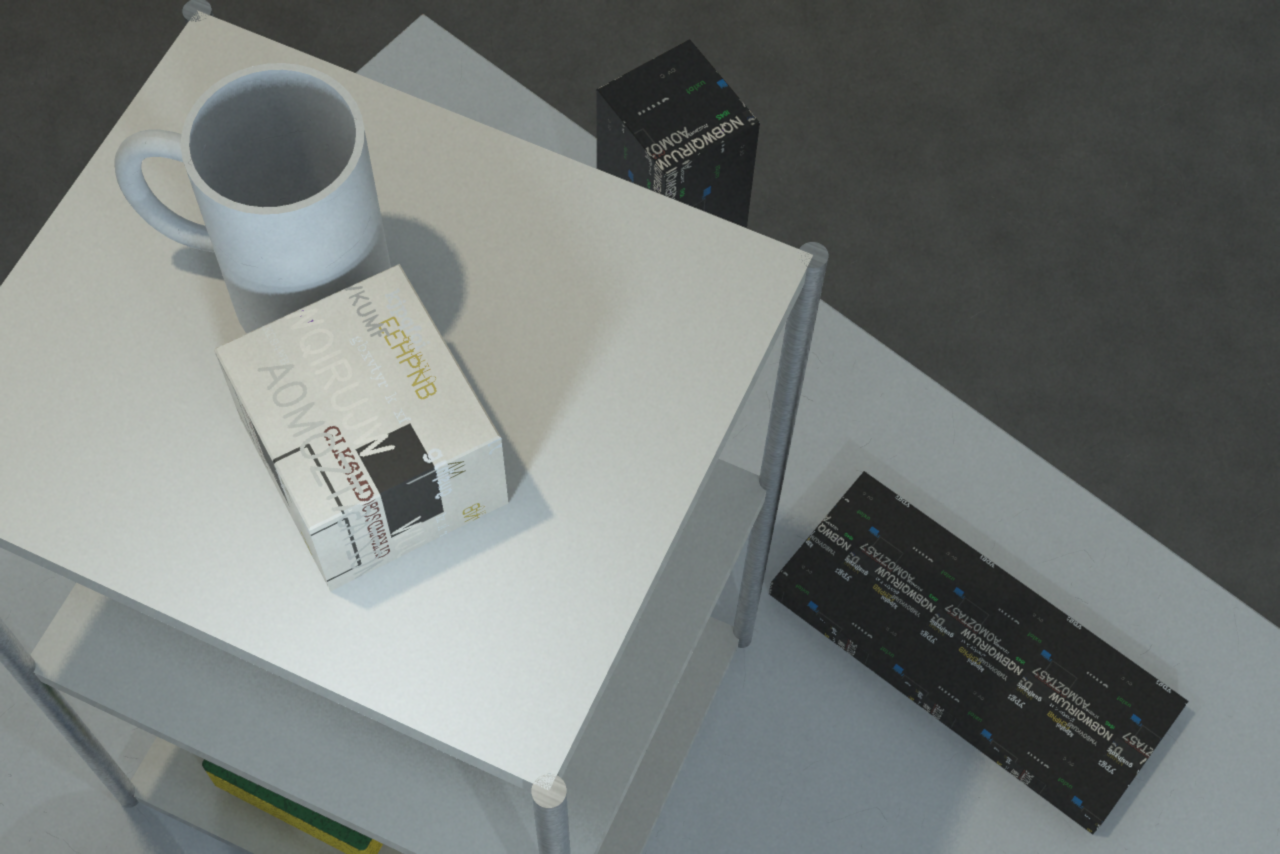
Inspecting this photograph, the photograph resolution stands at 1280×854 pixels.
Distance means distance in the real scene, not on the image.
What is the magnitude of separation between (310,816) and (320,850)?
0.04 meters

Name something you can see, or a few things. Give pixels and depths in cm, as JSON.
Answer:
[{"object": "box", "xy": [978, 650], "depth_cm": 118.1}]

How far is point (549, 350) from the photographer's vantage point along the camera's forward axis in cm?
77.2

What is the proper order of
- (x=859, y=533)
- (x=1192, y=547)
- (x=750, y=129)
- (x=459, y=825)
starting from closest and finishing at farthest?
(x=459, y=825) < (x=750, y=129) < (x=859, y=533) < (x=1192, y=547)

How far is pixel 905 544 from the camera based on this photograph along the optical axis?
47.71 inches

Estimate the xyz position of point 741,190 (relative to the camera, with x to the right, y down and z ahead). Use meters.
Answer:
(0.063, -0.148, 1.199)

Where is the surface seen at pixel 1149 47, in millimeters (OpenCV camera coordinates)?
(583, -434, 2195)

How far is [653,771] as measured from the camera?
1153 mm

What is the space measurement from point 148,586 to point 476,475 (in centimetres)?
13.4

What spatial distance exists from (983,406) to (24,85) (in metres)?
1.12

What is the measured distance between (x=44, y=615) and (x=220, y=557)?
1.728 ft

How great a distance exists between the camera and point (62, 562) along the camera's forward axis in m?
0.73

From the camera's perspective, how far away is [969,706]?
3.823 ft

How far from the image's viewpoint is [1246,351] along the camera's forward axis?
2.02 metres

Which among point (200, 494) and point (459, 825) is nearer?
point (200, 494)

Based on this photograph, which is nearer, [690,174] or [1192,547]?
[690,174]

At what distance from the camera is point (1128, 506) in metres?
1.94

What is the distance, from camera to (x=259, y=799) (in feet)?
3.64
